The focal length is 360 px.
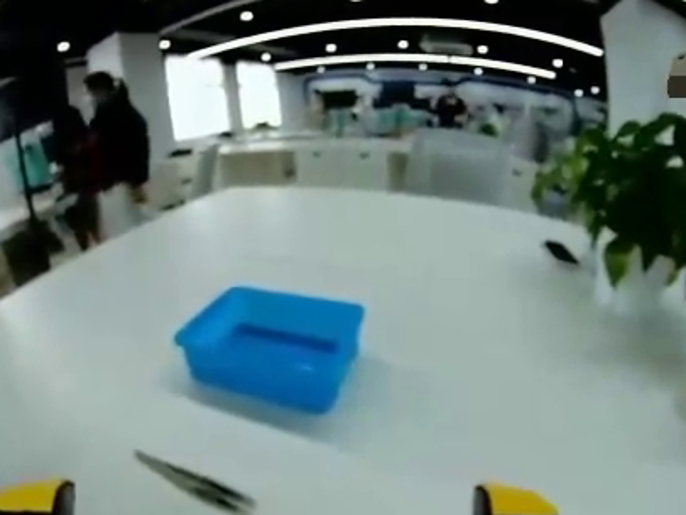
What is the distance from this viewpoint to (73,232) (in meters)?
1.938

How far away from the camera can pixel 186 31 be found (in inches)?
148.87

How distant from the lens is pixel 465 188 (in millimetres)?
1577

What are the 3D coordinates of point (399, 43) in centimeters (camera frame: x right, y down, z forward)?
(108.0, -350.1, 507.1)

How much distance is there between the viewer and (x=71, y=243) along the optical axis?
192.8cm

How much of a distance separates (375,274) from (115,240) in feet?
2.232

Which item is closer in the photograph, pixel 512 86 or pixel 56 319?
pixel 56 319

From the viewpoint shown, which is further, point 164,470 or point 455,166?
point 455,166

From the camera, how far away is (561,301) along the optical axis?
1.678ft

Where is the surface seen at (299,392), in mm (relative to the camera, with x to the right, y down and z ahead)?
(-36, 121, 303)

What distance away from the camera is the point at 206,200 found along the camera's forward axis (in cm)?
113.0

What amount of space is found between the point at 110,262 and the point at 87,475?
571 mm

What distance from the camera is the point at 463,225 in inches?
32.90

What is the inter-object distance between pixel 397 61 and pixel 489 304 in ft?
19.463

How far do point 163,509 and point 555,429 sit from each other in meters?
0.360

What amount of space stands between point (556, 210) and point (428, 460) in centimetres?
367.9

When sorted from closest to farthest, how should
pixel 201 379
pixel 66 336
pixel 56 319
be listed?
pixel 201 379 < pixel 66 336 < pixel 56 319

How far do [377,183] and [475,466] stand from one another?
2600 mm

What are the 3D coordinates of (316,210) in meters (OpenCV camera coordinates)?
(-0.067, -0.126, 0.950)

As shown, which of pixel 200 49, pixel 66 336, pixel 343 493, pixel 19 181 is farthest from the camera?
pixel 200 49

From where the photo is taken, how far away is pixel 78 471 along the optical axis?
20.7cm

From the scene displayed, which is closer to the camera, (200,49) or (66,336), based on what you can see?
(66,336)

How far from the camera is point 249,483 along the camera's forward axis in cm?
23.0
